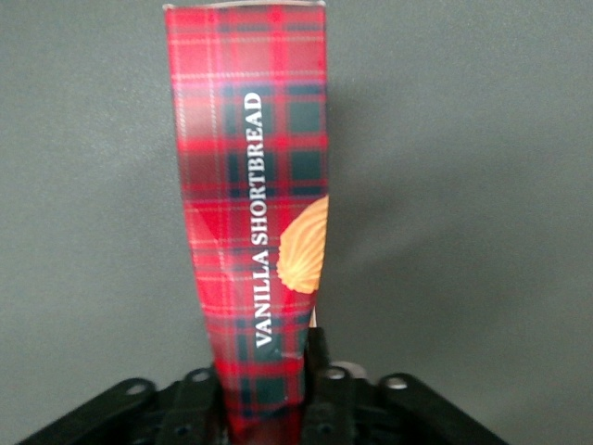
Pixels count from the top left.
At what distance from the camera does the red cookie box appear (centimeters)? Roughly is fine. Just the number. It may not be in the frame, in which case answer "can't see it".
9
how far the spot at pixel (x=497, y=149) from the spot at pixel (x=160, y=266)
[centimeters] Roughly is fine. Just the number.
20
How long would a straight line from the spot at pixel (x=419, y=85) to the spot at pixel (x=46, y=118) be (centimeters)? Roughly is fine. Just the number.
20
